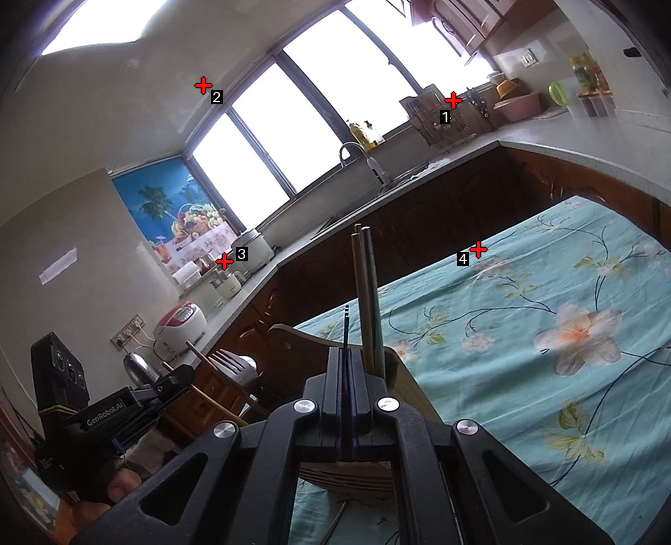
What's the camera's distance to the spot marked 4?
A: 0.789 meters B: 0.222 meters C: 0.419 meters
C

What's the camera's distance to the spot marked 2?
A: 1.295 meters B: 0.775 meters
A

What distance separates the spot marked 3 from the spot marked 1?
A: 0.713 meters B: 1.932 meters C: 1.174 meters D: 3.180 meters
B

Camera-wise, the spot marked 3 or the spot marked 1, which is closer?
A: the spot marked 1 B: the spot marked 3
A

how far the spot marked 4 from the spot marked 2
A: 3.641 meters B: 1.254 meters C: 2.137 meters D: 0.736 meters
C

